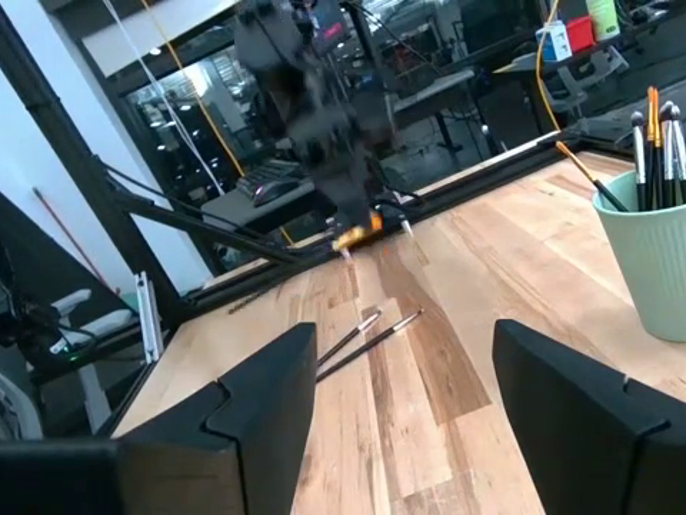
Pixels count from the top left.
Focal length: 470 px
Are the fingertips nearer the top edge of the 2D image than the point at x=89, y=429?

Yes.

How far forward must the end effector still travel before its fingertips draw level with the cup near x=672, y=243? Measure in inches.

The cup near x=672, y=243 is 6.6in ahead.

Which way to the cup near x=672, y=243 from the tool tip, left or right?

Confirmed: right.

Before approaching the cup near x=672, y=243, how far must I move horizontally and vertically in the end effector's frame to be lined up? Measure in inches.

Shift 6.7in right and 1.3in down.

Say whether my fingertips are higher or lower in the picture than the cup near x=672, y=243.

The fingertips are lower in the picture.

